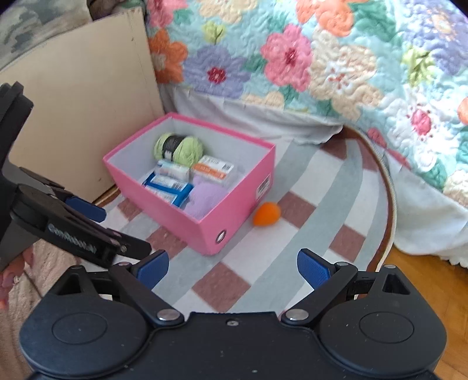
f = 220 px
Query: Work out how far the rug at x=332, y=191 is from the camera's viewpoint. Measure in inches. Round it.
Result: 17 inches
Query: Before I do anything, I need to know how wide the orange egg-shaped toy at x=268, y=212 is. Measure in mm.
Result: 46 millimetres
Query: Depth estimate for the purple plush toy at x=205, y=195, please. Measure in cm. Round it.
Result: 39 centimetres
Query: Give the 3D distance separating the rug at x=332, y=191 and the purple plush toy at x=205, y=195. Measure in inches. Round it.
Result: 10 inches
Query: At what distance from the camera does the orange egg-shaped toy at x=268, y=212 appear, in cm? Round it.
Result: 37 centimetres
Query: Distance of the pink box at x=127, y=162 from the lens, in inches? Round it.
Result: 18 inches
